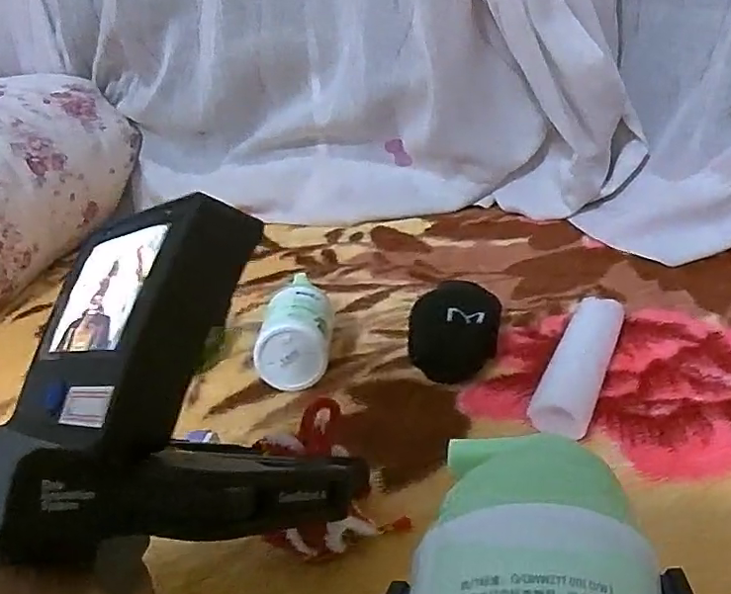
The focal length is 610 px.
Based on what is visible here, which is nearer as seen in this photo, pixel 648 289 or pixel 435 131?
pixel 648 289

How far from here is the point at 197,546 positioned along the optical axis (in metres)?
0.26

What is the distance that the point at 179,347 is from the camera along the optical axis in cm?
16.9

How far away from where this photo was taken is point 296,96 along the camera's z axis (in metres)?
0.66

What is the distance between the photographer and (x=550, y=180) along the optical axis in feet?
1.86

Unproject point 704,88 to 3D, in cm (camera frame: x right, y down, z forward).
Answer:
(28.7, -20.9, 47.4)

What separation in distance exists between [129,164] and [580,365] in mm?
710

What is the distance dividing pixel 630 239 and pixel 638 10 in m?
0.24

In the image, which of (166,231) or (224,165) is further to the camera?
(224,165)

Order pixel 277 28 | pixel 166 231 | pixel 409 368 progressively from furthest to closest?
1. pixel 277 28
2. pixel 409 368
3. pixel 166 231

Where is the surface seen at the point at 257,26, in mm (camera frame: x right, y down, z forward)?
(-135, -302, 625)

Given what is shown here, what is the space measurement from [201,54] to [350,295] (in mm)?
399

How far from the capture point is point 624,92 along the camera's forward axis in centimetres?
48.7

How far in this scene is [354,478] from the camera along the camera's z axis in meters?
0.20

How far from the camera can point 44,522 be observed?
12.9 cm

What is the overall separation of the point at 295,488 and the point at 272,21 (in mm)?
575

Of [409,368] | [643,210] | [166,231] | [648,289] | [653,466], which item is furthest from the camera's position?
[643,210]

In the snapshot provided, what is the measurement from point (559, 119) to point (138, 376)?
1.441 feet

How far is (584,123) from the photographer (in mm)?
500

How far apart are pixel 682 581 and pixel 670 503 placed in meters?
0.18

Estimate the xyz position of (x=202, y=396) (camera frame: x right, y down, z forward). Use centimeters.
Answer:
(-11.2, 6.1, 39.8)

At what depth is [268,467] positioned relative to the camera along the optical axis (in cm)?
17.6

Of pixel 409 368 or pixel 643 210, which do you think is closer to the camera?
pixel 409 368
